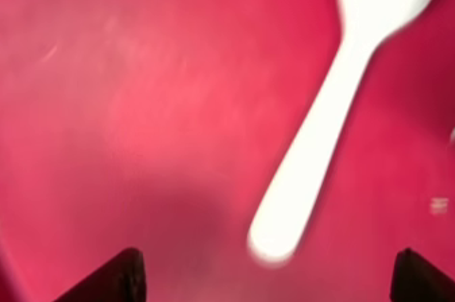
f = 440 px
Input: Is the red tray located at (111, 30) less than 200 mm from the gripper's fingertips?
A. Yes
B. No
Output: A.
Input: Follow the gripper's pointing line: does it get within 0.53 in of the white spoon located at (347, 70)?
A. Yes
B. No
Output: B.
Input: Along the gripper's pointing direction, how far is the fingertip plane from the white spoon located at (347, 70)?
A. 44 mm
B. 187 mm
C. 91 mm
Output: C.
